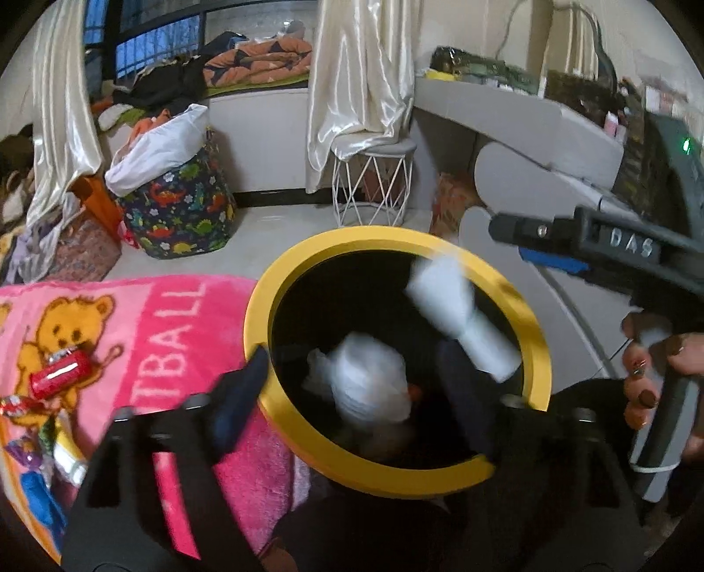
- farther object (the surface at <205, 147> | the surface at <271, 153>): The surface at <271, 153>
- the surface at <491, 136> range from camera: 559 mm
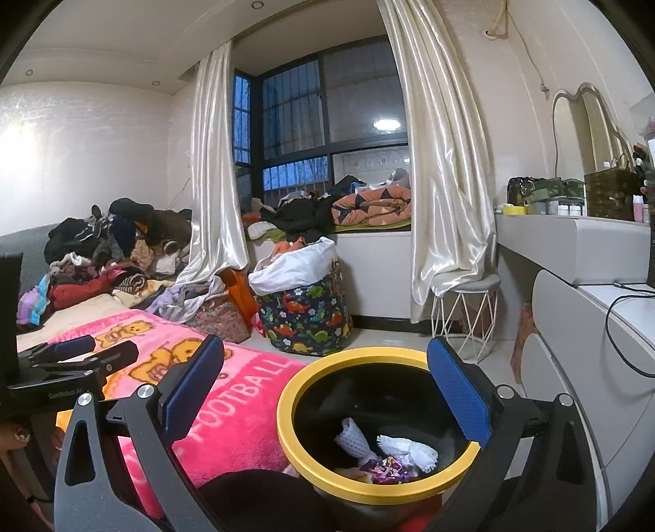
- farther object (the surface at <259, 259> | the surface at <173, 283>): The surface at <259, 259>
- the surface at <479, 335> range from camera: 1117 mm
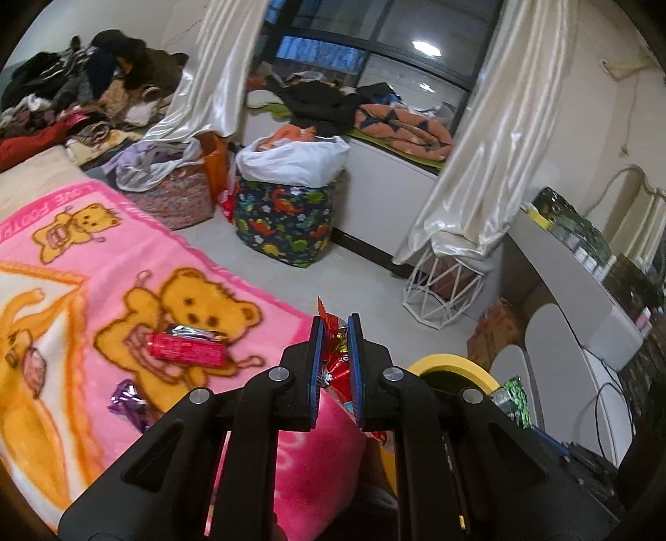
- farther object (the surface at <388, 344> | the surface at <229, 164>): The surface at <229, 164>
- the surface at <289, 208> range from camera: 1063 mm
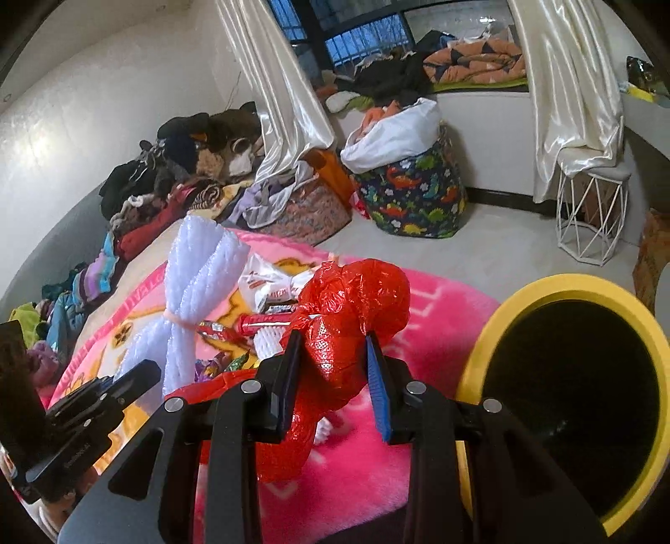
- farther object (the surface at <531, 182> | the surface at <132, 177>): The surface at <132, 177>
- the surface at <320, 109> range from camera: 1385 mm
